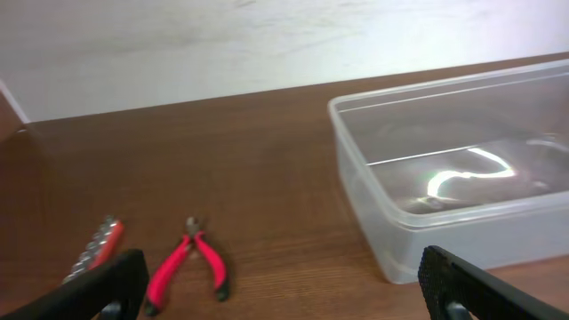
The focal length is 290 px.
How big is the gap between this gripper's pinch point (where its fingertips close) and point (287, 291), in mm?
180

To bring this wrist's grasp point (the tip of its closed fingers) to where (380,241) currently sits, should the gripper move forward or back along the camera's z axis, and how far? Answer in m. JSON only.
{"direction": "forward", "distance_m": 0.142}

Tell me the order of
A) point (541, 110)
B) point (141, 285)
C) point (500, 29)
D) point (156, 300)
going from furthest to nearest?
point (500, 29), point (541, 110), point (156, 300), point (141, 285)

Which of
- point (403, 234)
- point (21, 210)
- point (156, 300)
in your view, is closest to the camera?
point (403, 234)

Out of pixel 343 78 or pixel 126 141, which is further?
pixel 343 78

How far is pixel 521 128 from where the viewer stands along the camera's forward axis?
370 mm

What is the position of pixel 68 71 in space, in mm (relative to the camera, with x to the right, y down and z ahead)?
(-435, -179, 570)

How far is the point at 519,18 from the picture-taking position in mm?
552

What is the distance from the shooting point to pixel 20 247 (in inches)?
13.22

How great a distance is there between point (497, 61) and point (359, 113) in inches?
18.54

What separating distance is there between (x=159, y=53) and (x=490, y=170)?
1.906ft

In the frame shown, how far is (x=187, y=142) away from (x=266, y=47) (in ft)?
0.797

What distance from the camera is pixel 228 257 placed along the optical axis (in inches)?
11.46

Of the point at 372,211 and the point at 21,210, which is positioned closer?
the point at 372,211

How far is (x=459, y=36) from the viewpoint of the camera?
56.8cm

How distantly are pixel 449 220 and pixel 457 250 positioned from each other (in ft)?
0.165

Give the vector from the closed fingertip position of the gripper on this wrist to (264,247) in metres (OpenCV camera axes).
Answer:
(-0.021, 0.055, 0.201)

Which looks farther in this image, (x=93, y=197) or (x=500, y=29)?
(x=500, y=29)

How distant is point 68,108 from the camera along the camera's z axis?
614 mm

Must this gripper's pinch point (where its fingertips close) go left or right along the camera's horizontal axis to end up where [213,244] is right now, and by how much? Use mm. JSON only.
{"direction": "left", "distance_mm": 76}

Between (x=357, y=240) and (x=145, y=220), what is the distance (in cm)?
24.9

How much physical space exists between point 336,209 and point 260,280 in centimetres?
11.5

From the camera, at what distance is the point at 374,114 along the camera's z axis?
33.5 cm

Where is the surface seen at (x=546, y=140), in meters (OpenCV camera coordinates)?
(0.340, -0.027, 0.373)

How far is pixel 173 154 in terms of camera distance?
1.506 ft

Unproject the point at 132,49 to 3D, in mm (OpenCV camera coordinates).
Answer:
(-295, -216, 552)

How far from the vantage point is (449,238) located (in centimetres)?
20.7
